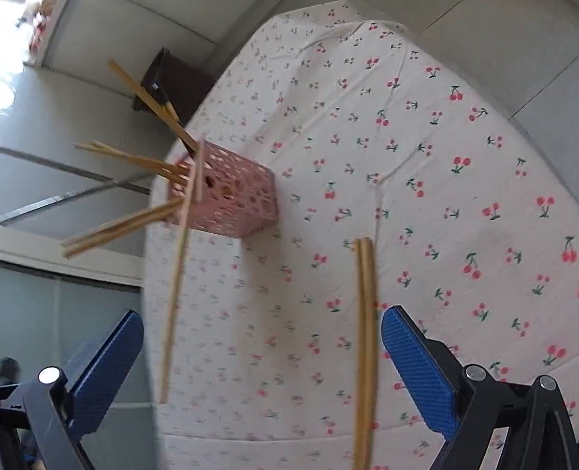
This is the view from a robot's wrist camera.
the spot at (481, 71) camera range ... 41 cm
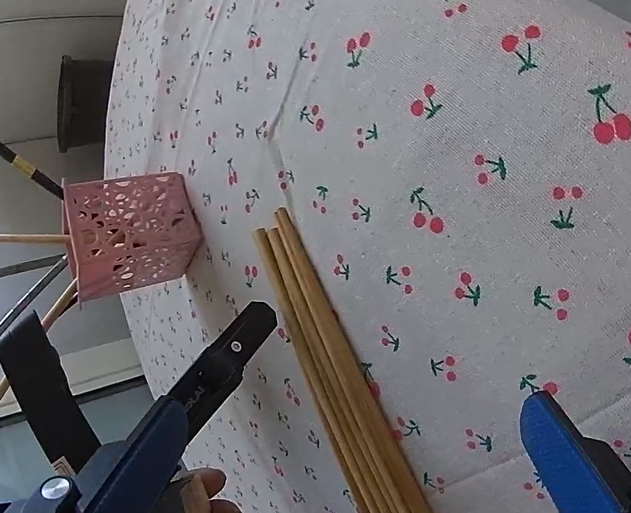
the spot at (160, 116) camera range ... 34 cm
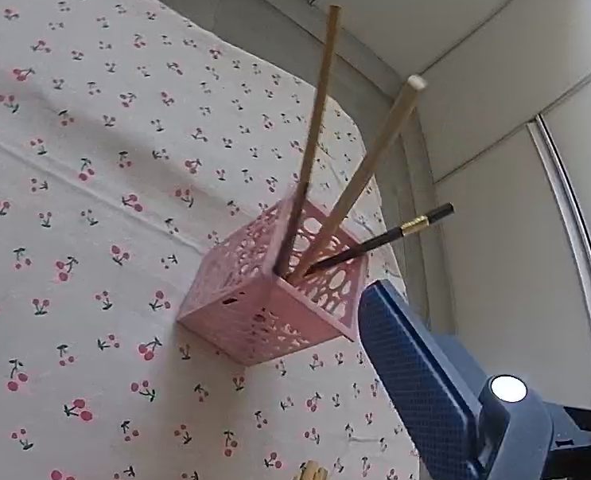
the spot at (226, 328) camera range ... 32 cm
